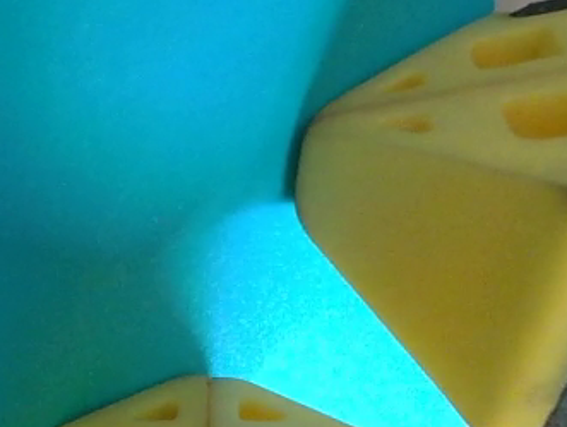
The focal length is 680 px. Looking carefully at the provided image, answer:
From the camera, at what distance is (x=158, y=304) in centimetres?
8.2

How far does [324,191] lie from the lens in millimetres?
87

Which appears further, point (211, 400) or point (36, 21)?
point (211, 400)

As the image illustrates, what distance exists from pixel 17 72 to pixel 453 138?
0.147 feet

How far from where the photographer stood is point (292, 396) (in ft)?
0.365

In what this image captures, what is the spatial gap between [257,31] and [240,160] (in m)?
0.016

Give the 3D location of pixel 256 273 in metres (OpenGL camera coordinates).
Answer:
(-0.004, -0.008, -0.093)

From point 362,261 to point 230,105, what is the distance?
0.025 metres

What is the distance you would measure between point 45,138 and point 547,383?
55mm

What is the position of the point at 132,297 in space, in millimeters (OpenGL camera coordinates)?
(-18, -10, -79)

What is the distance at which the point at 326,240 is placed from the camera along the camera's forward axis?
89 mm

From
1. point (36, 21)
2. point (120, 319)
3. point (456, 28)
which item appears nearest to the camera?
point (36, 21)

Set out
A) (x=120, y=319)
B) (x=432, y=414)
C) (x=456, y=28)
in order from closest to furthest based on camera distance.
(x=120, y=319), (x=456, y=28), (x=432, y=414)

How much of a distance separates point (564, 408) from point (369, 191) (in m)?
0.030

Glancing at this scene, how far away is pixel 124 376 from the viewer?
83 millimetres

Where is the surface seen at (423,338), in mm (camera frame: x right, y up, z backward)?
(16, -14, -80)

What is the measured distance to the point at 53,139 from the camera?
64 mm

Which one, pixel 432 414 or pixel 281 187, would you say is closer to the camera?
pixel 281 187

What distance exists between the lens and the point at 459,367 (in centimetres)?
7.6

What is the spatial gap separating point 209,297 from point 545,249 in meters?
0.042

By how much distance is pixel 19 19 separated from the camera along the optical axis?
57mm

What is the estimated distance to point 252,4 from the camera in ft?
0.246

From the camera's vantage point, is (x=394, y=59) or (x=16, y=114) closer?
(x=16, y=114)
